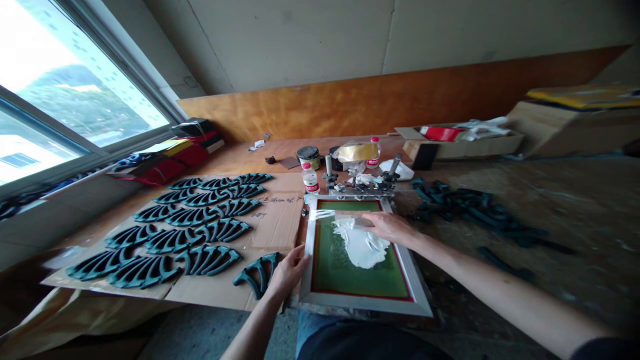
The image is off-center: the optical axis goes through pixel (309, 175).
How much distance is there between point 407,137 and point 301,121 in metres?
0.775

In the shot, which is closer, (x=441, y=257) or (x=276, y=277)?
(x=441, y=257)

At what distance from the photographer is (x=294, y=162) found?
1021mm

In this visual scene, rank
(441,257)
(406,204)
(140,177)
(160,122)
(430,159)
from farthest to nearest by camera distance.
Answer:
(160,122) → (140,177) → (430,159) → (406,204) → (441,257)

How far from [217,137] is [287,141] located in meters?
0.679

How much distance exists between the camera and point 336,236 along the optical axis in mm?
447

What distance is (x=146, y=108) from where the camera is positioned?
1312mm

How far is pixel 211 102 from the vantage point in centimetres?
116.2

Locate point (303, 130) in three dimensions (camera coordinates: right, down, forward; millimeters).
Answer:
(-49, -501, 1280)

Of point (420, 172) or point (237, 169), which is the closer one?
point (420, 172)

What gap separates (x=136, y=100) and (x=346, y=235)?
205.1 cm

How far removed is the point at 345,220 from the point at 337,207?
0.085 metres

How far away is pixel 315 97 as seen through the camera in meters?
1.032

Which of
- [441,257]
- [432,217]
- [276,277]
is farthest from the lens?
[432,217]

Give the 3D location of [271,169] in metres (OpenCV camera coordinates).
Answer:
(-0.240, -0.047, 0.977)

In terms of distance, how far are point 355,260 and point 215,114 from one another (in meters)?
1.568

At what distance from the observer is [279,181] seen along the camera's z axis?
2.786 ft

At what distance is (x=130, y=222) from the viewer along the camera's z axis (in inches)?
28.20

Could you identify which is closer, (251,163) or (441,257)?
(441,257)

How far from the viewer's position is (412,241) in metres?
0.286

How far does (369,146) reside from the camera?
38.7cm

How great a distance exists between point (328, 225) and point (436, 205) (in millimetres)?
449

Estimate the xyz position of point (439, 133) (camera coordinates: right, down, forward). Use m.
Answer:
(0.646, -0.276, 0.756)
